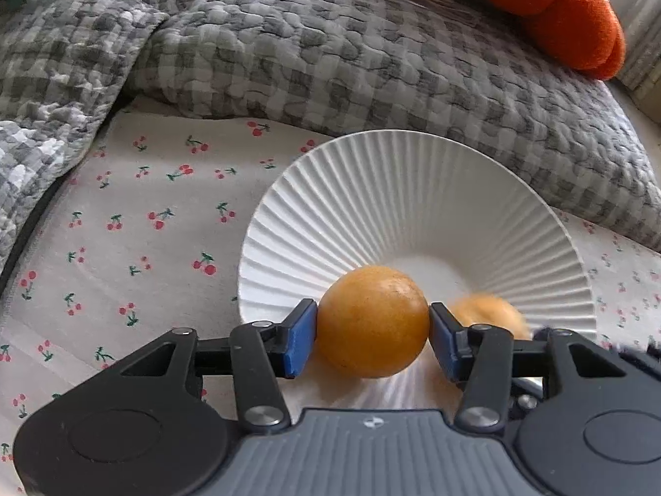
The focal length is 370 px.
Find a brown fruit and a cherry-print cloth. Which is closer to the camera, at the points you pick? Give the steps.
Brown fruit: pixel (372, 324), depth ≈ 13.0 cm
Cherry-print cloth: pixel (134, 253), depth ≈ 18.0 cm
Comparison: 13.0 < 18.0
Answer: brown fruit
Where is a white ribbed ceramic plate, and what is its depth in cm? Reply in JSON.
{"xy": [421, 204], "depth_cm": 23.1}
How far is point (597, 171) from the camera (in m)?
0.292
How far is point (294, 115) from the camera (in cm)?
25.6
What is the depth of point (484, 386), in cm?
7.1
